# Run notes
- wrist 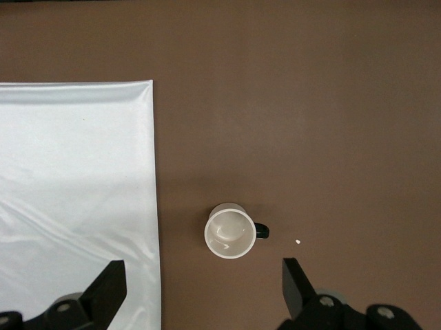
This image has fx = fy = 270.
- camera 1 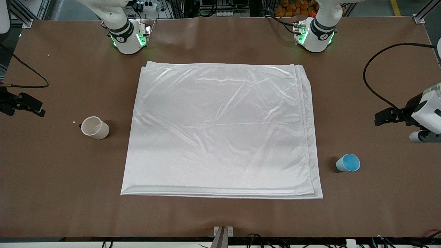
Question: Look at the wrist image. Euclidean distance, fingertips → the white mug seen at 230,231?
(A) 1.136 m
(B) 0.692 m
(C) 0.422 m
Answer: (C)

